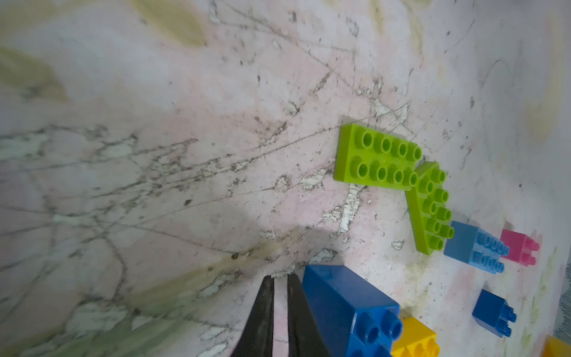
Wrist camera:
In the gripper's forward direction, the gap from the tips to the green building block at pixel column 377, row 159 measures 5.2 centimetres.
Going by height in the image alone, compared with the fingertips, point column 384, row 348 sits lower.
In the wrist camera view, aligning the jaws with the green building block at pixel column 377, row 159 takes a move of 6.0 centimetres right and 4.0 centimetres up.
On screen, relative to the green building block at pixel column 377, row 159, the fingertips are lower.
